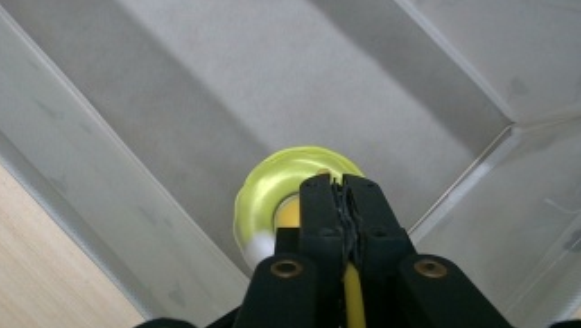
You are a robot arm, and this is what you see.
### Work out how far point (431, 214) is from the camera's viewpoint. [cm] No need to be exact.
34

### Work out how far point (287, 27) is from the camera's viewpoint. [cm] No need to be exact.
35

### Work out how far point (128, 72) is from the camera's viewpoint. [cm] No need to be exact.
35

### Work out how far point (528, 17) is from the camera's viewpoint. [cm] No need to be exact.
26

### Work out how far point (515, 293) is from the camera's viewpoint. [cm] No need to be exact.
18

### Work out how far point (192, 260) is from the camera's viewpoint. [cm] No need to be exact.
27

